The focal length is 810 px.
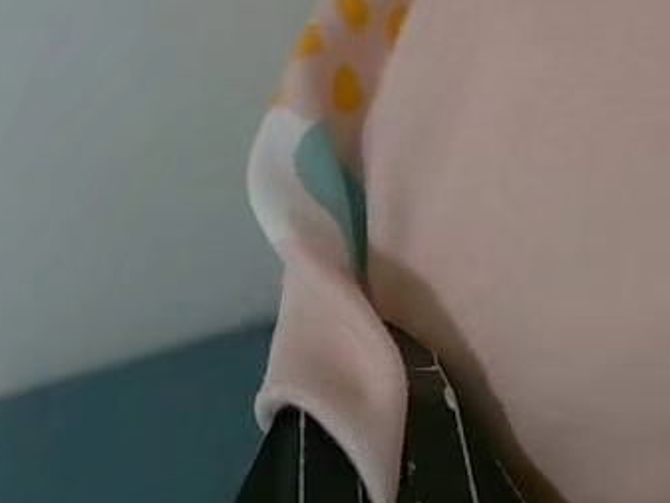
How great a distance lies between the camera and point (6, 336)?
2.397 ft

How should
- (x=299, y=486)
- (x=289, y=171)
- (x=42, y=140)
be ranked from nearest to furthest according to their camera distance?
(x=299, y=486)
(x=289, y=171)
(x=42, y=140)

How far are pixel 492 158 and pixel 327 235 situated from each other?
0.022m

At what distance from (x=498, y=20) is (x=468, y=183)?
0.84 inches

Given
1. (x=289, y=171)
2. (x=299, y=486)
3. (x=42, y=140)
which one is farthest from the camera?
(x=42, y=140)

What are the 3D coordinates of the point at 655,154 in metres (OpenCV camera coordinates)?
(0.032, -0.010, 0.080)

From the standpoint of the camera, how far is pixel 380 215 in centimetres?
10.5

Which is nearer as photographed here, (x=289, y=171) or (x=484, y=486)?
(x=484, y=486)

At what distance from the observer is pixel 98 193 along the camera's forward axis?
0.723 m

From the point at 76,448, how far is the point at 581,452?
671mm

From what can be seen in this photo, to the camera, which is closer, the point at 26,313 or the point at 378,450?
the point at 378,450

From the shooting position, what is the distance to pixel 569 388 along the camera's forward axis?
8.3 cm

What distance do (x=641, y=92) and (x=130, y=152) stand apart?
2.224 feet

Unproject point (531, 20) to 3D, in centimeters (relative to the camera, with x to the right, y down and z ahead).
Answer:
(2.3, -2.7, 9.7)

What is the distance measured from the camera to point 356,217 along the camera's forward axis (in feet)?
0.343

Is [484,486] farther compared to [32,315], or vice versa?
[32,315]

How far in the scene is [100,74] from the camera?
69.9 centimetres

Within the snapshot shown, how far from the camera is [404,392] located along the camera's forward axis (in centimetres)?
7.8

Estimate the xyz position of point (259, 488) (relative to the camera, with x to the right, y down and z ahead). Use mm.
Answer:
(-7, 22, 75)

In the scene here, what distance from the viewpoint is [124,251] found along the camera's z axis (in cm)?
74.3

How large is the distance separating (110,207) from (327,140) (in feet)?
2.140

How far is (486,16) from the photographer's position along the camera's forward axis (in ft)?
0.337
